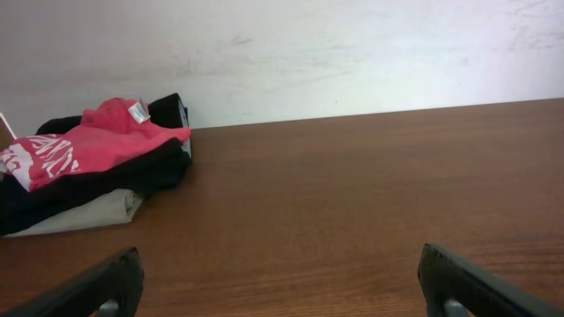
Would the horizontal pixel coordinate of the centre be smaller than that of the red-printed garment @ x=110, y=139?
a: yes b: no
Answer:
b
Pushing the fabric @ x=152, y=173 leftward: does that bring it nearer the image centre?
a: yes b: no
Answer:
b
